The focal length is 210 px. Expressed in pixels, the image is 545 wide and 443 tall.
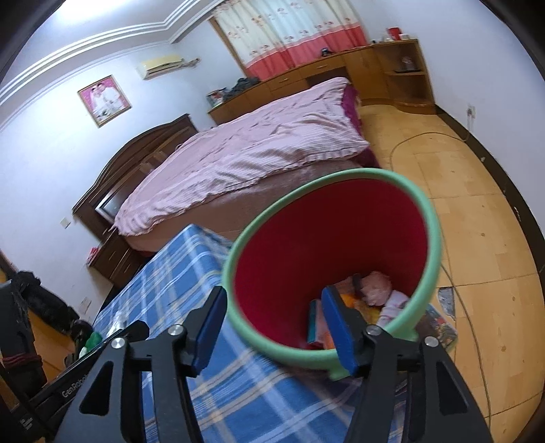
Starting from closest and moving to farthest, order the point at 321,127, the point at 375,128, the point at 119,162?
the point at 321,127 → the point at 375,128 → the point at 119,162

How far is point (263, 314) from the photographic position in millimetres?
258

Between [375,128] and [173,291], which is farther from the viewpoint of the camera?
[375,128]

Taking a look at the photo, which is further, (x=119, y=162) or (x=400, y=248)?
(x=119, y=162)

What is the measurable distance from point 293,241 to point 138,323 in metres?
0.249

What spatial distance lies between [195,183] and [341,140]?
71.2 cm

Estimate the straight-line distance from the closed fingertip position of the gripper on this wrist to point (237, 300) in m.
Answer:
0.105

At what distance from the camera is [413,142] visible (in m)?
1.206

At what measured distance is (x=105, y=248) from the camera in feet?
4.581

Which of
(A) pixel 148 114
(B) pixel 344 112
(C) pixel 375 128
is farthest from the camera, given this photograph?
(A) pixel 148 114

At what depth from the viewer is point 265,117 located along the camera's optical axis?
1.339m

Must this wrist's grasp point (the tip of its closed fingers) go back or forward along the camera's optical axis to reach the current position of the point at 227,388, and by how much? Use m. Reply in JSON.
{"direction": "forward", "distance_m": 0.037}

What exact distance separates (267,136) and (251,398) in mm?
973

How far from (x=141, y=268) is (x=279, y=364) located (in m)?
1.978

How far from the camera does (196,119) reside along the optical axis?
2774 mm

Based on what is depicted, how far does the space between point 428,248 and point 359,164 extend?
0.539 m

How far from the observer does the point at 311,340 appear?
33.0cm

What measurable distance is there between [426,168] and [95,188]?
2.824 m

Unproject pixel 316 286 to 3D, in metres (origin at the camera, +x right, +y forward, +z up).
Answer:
(0.084, 0.395, -0.096)

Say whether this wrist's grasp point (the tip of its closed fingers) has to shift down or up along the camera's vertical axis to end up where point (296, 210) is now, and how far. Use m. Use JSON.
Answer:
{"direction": "up", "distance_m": 0.077}

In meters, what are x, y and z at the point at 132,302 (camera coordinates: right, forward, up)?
(-0.314, 0.373, -0.146)

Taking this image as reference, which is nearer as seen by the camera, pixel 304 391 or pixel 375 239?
pixel 304 391

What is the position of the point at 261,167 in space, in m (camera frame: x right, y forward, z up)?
(-0.042, 0.706, 0.245)

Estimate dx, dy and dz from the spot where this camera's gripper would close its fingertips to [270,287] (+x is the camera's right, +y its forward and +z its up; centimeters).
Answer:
(-0.5, 18.1, -3.9)

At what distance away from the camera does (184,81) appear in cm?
250.7

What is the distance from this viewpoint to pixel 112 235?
4.790 feet

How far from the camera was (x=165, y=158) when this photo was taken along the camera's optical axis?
2208mm
